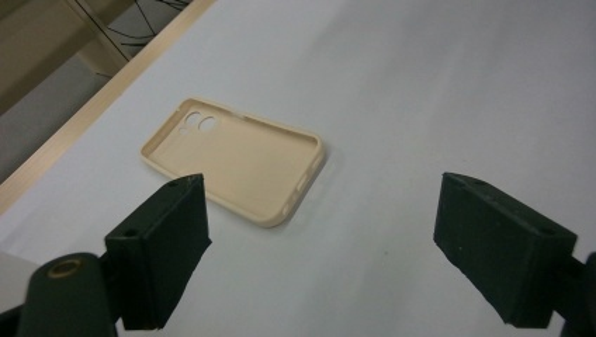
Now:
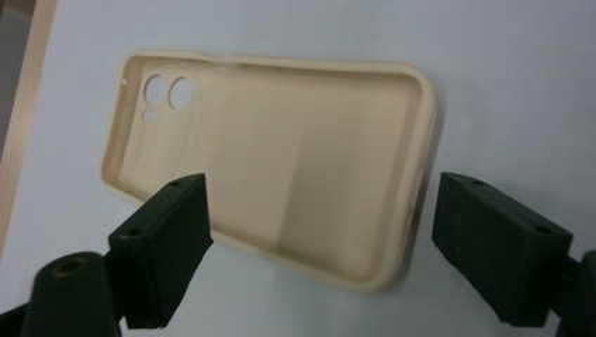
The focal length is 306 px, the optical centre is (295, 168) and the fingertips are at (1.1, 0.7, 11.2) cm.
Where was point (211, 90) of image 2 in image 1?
[224, 127]
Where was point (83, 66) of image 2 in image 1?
[153, 97]
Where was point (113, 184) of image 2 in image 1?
[146, 157]
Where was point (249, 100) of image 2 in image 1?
[242, 135]
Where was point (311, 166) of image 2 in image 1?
[261, 171]
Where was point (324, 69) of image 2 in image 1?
[283, 128]
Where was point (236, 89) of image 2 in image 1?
[238, 129]
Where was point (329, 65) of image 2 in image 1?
[286, 127]
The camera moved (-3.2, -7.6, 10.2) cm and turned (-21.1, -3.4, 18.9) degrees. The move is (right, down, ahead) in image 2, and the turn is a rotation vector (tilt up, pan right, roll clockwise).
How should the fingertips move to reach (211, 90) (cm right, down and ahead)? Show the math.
Same point in image 1: (224, 127)
Lens distortion: small
With the camera's turn undone = (224, 127) rotated by (21.1, 3.4, -18.9) degrees = (206, 31)
Shift in y = 31 - 90 = -59 px
Pixels from centre = 31 - 168 = -137 px
Depth = (focal length × move down - pixels from centre × move ahead) / shift = (306 × (-7.6) - (-137) × 10.2) / (-59) = (-2325.6 - (-1397.4)) / (-59) = -928.2 / (-59) = 15.7 cm
Right of the camera = (x - centre x) × depth / focal length = (211 - 295) × 15.7 / 306 = -4.3 cm
Down from the camera = (y - centre y) × depth / focal length = (90 - 168) × 15.7 / 306 = -4.0 cm
From the fingertips = (right, down, depth) - fingertips = (-4.3, -4.0, 15.7) - (1.1, 0.7, 11.2) = (-5.4, -4.7, 4.5) cm
Between the fingers? no
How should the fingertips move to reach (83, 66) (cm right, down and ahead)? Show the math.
Same point in image 1: (153, 97)
Lens distortion: small
With the camera's turn undone = (153, 97) rotated by (21.1, 3.4, -18.9) degrees = (120, 24)
Shift in y = 24 - 66 = -42 px
Pixels from centre = 24 - 168 = -144 px
Depth = (focal length × move down - pixels from centre × move ahead) / shift = (306 × (-7.6) - (-144) × 10.2) / (-42) = (-2325.6 - (-1468.8)) / (-42) = -856.8 / (-42) = 20.4 cm
Right of the camera ≈ -14.3 cm
Down from the camera ≈ -6.9 cm
From the fingertips = (right, down, depth) - fingertips = (-14.3, -6.9, 20.4) - (1.1, 0.7, 11.2) = (-15.4, -7.6, 9.2) cm
Between the fingers? no
